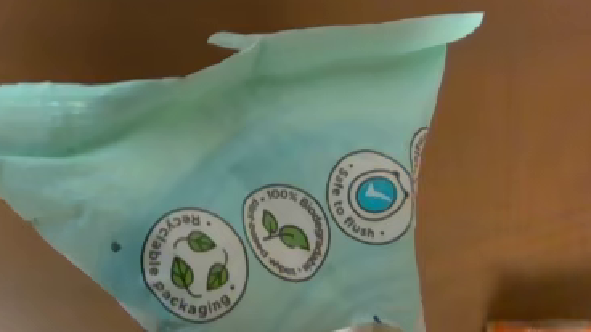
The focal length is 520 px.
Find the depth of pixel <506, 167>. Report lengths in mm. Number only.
218
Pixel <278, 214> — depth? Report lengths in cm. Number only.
7.8
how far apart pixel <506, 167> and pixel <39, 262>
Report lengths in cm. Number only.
17.5
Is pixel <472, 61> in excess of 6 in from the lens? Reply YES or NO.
YES.
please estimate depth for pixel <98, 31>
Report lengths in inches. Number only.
5.9
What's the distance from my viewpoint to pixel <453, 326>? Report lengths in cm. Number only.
21.0
